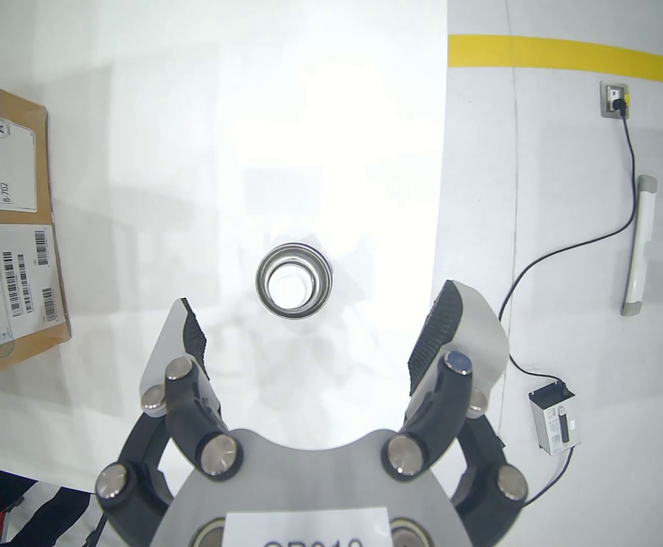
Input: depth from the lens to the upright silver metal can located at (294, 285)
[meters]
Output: approx. 0.127 m
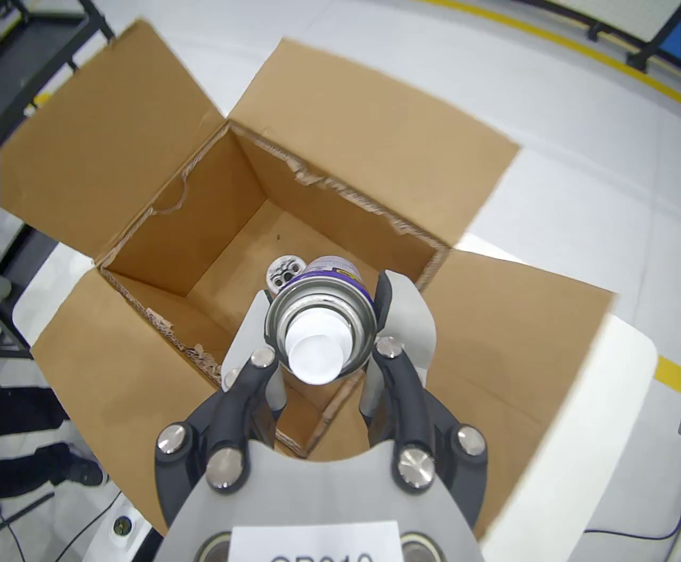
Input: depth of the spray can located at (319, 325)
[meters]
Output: approx. 0.091 m
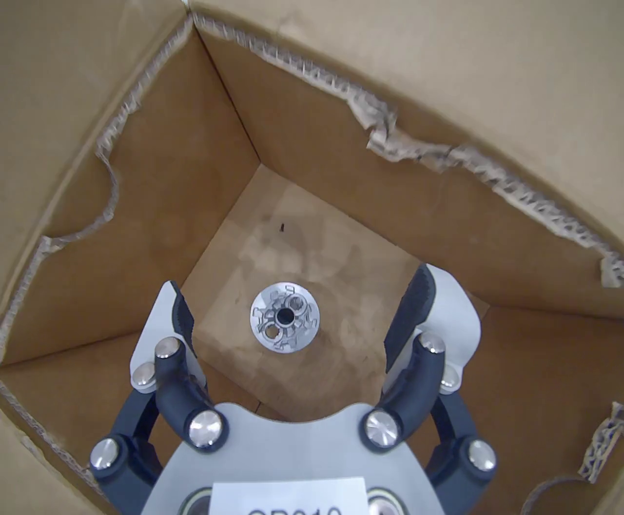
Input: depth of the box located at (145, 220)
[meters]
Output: approx. 0.168 m
